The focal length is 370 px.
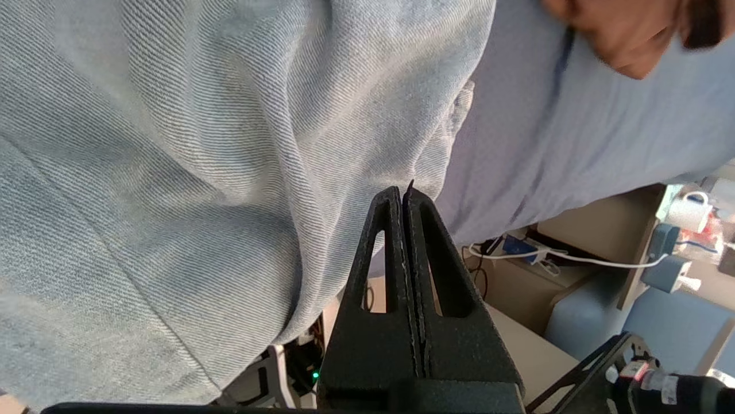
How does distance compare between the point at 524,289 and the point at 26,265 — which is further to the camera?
the point at 524,289

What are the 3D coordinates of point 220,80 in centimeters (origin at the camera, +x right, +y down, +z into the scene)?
(-4.7, -4.1, 11.7)

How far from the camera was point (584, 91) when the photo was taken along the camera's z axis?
34.1 centimetres

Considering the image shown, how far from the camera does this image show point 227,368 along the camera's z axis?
0.154m

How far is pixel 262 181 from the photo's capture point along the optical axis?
0.471 feet

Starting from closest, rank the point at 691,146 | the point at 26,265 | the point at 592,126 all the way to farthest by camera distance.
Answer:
the point at 26,265 → the point at 592,126 → the point at 691,146

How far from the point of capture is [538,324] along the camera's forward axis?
1.229m

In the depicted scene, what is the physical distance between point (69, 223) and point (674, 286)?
1417mm

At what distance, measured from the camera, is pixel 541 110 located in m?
0.311

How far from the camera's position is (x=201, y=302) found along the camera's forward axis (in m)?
0.139

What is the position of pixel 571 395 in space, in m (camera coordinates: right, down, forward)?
(0.212, 0.192, 0.382)

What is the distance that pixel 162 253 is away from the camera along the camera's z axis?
13.3 centimetres

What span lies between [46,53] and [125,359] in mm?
99

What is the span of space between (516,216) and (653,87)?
265 millimetres

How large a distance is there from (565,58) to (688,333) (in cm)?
124.7

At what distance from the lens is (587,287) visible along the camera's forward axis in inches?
47.47

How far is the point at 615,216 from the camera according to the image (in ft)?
3.605

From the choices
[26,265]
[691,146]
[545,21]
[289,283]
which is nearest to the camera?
[26,265]

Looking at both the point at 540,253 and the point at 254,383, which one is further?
the point at 540,253

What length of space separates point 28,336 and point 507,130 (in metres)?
0.301

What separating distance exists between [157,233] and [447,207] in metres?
0.214

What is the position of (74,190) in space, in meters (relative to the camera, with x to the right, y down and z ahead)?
(-0.092, -0.006, 0.115)

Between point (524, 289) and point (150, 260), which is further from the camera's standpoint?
point (524, 289)
